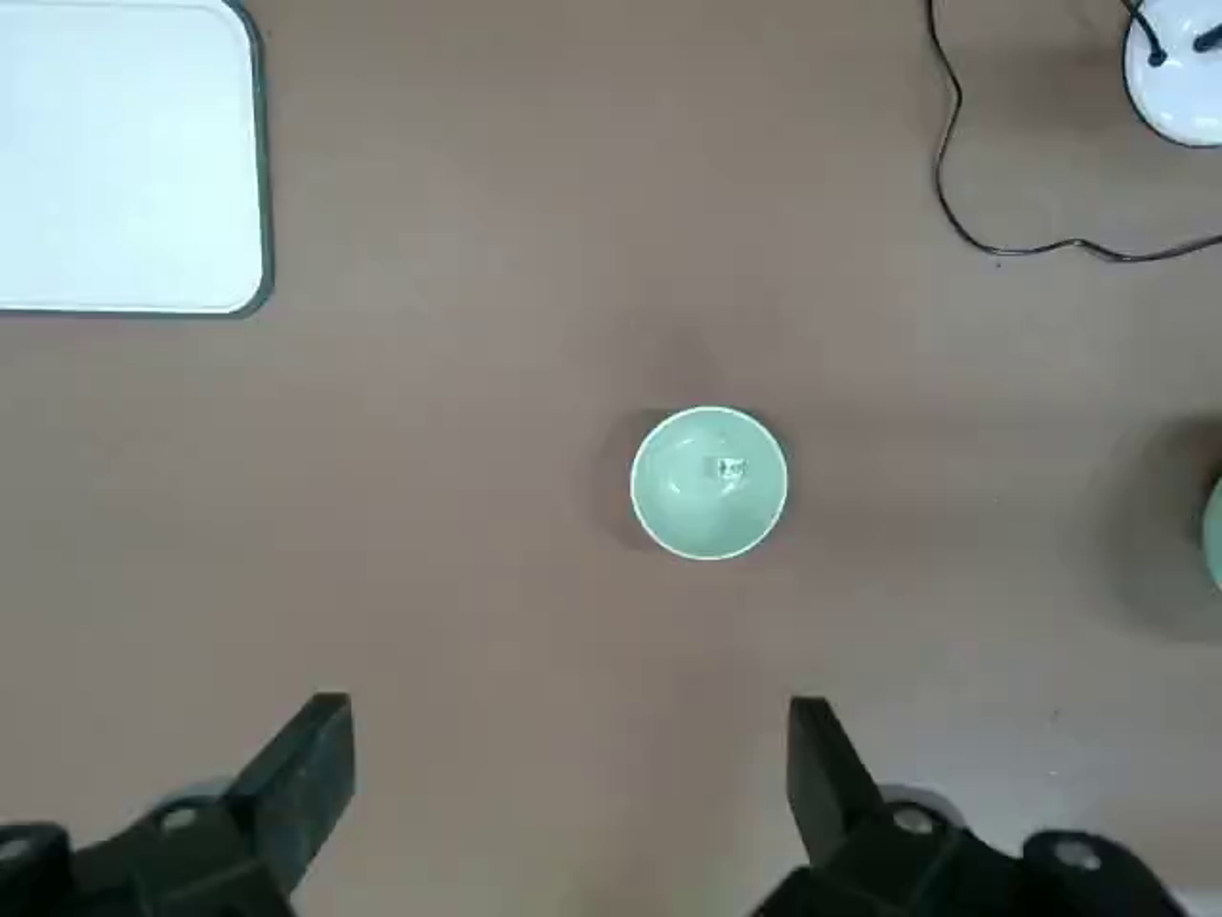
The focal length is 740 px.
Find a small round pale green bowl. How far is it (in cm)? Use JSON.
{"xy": [711, 476], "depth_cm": 61.2}
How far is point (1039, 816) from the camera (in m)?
0.670
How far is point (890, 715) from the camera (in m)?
0.656
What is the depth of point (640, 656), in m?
0.652
